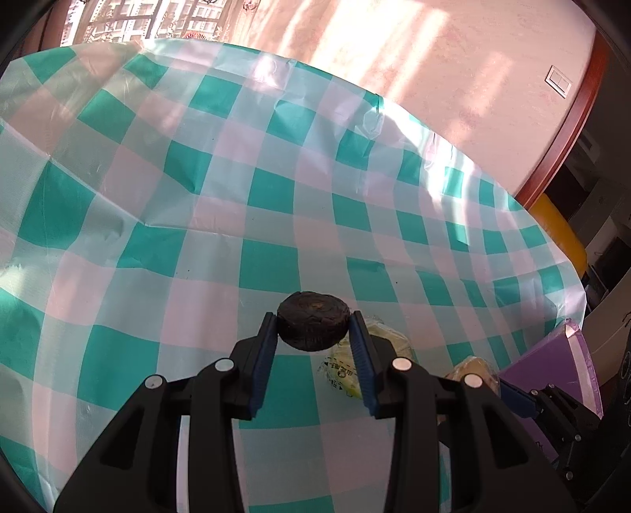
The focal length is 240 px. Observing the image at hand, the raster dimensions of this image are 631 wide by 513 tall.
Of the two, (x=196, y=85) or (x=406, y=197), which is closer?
(x=196, y=85)

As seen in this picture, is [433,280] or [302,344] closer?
[302,344]

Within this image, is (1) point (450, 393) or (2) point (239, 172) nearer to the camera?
(1) point (450, 393)

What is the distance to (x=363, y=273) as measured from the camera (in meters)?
0.266

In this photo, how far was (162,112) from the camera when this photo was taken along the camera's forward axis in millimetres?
204

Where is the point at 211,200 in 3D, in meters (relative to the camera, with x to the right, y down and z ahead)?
(-0.113, -0.065, 0.246)

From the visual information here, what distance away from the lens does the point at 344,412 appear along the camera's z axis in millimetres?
153

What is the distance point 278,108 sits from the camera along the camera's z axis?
0.283m

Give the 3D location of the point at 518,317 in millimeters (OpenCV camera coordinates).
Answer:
(396, 114, 339)

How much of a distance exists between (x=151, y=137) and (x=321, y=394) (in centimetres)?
28.7

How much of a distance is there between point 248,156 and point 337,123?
0.467 ft

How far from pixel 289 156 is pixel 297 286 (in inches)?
7.36

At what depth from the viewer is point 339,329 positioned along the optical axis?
113mm

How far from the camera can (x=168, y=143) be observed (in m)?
0.212

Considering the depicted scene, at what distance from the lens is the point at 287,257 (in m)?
0.238

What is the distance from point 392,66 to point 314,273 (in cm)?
83.3

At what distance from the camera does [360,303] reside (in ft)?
0.769
